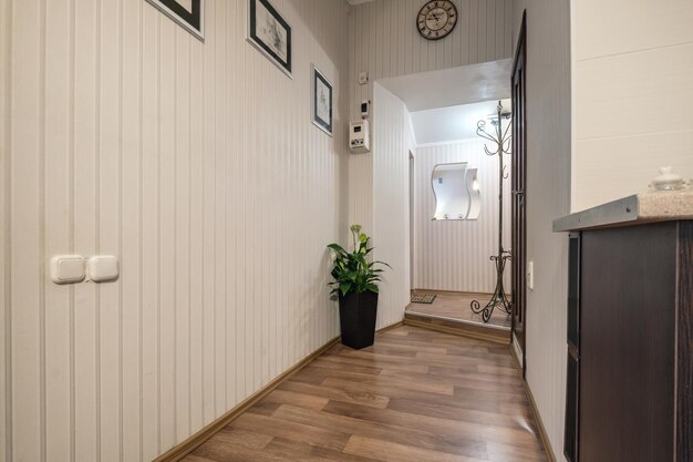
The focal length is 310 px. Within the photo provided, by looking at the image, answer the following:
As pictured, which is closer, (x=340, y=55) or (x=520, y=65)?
(x=520, y=65)

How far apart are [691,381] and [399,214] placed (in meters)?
3.14

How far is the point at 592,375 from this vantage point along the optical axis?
2.64ft

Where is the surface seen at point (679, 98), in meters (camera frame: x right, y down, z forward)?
(1.01, -0.40, 0.93)

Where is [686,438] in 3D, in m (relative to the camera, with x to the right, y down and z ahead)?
(0.48, 0.29, 0.43)

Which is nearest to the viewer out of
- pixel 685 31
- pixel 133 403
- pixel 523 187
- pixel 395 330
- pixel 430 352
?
pixel 685 31

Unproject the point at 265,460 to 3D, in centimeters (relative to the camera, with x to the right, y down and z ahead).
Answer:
(-36, 100, 135)

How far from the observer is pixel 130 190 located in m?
1.16

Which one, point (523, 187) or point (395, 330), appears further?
point (395, 330)

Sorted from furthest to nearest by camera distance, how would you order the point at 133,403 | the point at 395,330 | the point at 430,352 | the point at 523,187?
1. the point at 395,330
2. the point at 430,352
3. the point at 523,187
4. the point at 133,403

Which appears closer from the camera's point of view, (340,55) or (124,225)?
(124,225)

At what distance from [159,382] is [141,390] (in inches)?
3.2

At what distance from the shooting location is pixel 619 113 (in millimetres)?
981

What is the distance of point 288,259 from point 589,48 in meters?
1.88

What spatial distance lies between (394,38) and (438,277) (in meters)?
3.73

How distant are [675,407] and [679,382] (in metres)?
0.04

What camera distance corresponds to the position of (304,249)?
95.4 inches

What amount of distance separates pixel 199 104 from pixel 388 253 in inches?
92.1

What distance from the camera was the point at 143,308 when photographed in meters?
1.21

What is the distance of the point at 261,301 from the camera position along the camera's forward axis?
6.30 ft

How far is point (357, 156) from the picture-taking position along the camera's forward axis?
10.3ft

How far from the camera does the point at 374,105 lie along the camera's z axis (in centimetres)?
312

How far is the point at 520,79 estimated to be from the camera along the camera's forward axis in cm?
222
